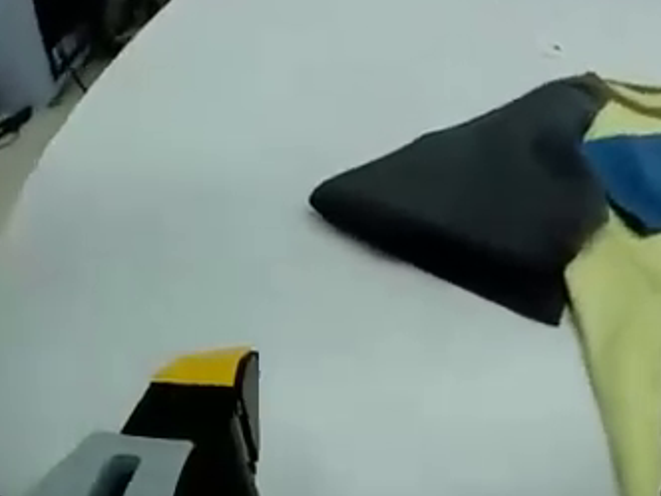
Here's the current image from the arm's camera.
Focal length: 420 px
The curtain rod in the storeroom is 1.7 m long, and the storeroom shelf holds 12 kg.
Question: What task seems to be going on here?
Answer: Handling or folding a garment

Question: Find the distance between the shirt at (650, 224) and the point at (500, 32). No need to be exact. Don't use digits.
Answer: two hundred ninety-eight millimetres

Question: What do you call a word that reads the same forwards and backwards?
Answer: A palindrome

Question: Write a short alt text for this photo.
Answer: A multicoloured garment lies on a white table near a gripper.

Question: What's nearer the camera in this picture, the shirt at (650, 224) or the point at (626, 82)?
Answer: the shirt at (650, 224)

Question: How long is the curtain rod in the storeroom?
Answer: The curtain rod is 1.7 m long.

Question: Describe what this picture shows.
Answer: A garment with a dark sleeve, pale yellow fabric and a blue section lies on a white table, with a black and yellow gripper at the lower left.

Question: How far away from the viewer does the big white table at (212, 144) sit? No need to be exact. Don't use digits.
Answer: two hundred ninety millimetres

